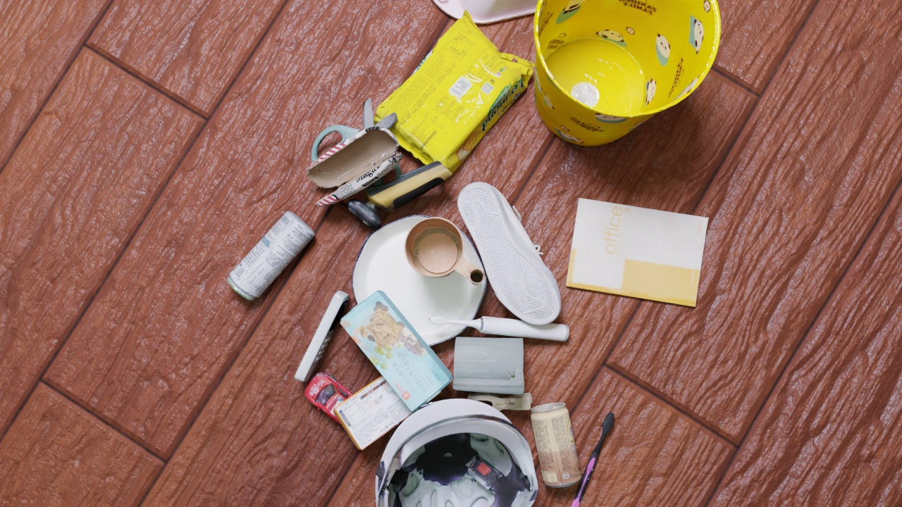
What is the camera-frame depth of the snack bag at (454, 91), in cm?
102.3
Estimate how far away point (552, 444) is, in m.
0.955
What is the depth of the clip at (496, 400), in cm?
99.6
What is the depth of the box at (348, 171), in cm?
97.7
